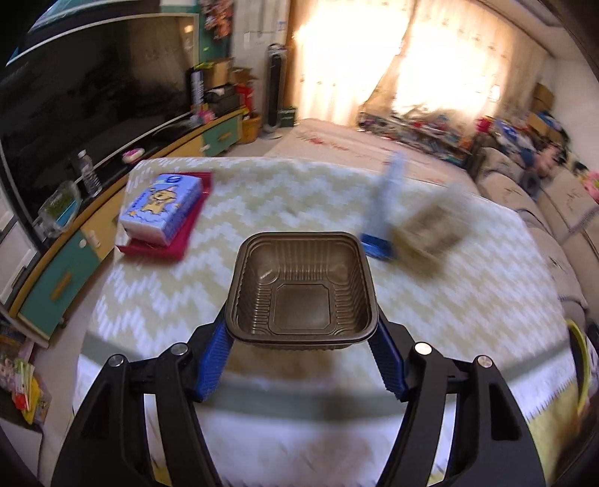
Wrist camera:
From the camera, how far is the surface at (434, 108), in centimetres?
Depth: 186.9 cm.
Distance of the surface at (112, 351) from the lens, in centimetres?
Maybe 10.2 cm.
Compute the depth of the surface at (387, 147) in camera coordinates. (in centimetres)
The camera is 179.0 cm from the surface at (387, 147).
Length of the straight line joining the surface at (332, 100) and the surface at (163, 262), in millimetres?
They're about 2618 mm apart.
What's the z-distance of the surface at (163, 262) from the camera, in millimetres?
Depth: 156 mm.
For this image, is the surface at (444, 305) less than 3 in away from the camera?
No.
